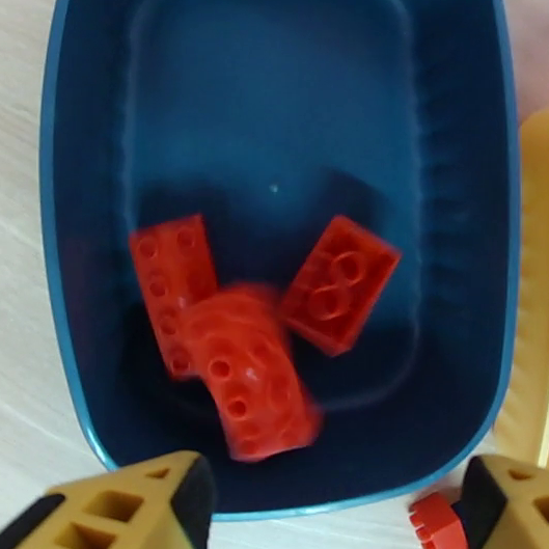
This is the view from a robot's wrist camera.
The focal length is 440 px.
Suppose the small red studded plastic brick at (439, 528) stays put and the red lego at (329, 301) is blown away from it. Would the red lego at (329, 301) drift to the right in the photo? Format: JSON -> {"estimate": "no"}
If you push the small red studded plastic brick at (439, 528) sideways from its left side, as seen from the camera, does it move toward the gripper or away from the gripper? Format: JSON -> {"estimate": "away from the gripper"}
